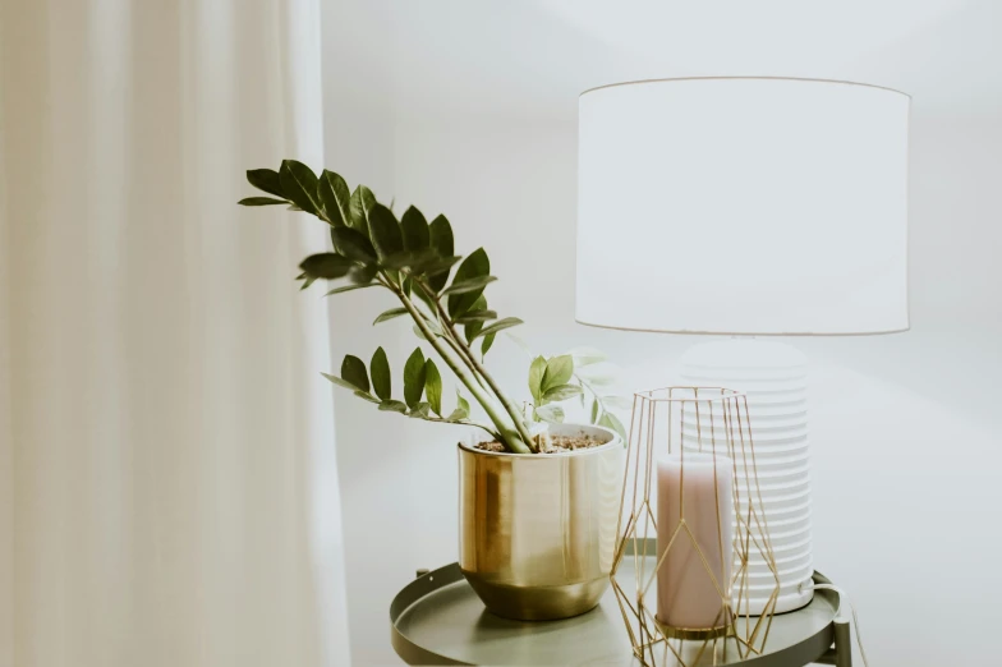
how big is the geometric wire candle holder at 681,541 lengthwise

The physical length of the geometric wire candle holder at 681,541 comes to roughly 0.9 feet.

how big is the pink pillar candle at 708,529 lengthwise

The physical length of the pink pillar candle at 708,529 comes to roughly 0.5 feet.

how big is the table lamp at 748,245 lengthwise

The physical length of the table lamp at 748,245 comes to roughly 1.6 feet.

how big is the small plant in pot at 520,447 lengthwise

The physical length of the small plant in pot at 520,447 comes to roughly 1.7 feet.

